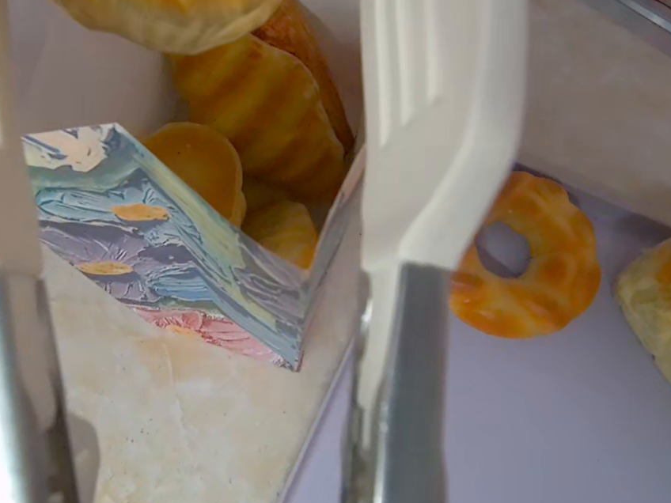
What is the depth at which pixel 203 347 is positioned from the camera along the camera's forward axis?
365 mm

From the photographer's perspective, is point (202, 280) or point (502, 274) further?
point (502, 274)

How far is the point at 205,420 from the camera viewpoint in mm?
353

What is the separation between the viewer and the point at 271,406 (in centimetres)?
36.0

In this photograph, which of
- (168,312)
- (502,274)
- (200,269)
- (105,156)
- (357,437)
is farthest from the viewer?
(502,274)

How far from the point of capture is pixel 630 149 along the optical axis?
42.8cm

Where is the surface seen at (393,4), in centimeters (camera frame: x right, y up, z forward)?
(0.7, 3.2, 7.5)

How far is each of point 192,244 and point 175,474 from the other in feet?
0.725

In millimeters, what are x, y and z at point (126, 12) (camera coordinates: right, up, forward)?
(-35, 38, 82)

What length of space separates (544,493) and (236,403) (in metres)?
0.185

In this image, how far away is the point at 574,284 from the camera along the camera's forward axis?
37.0 centimetres

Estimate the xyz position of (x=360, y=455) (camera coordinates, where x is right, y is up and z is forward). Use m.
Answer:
(0.002, -0.024, 0.071)

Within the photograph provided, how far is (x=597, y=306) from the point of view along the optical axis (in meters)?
0.392

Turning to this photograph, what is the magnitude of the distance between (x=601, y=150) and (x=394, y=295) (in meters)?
0.401

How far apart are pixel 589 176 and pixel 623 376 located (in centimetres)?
12.6

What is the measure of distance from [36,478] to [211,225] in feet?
0.314

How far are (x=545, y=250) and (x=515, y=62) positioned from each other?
0.329 meters

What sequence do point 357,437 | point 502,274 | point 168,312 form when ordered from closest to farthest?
point 357,437
point 168,312
point 502,274

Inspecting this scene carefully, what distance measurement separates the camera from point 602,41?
45.1 cm

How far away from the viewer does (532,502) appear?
358 mm

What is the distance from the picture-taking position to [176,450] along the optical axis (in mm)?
347

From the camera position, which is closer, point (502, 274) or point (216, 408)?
point (216, 408)
